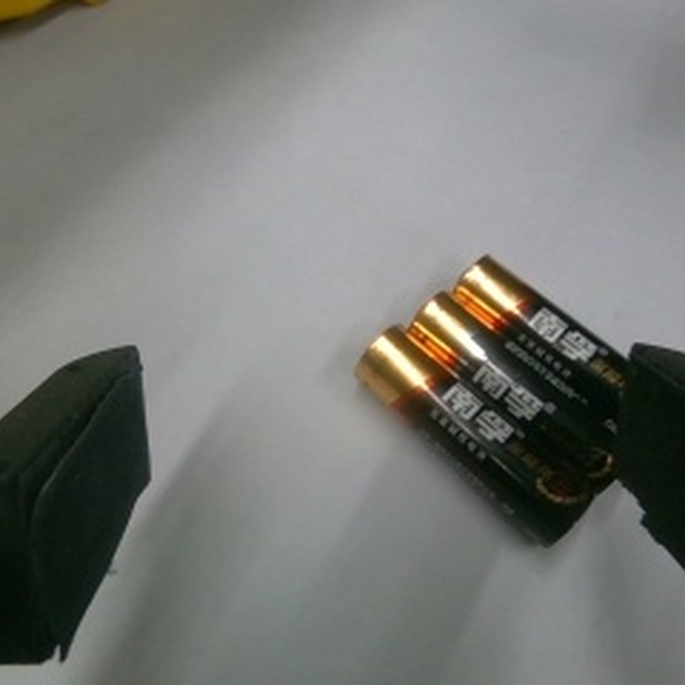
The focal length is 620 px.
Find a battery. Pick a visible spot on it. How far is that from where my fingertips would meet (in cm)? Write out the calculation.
Where the fingertips would meet: pixel (372, 384), depth ≈ 11.4 cm
Battery: pixel (535, 492), depth ≈ 11.3 cm
Ahead = object depth - fingertip depth = 11.3 - 11.4 = -0.1 cm
Right of the fingertips ≈ 3.0 cm
Down from the fingertips ≈ 2.0 cm
Distance = sqrt(ahead^2 + right^2 + down^2) = sqrt((-0.1)^2 + 3.0^2 + 2.0^2) = 3.6 cm
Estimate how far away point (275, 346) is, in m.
0.137
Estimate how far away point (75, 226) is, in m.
0.148
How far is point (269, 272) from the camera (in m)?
0.147
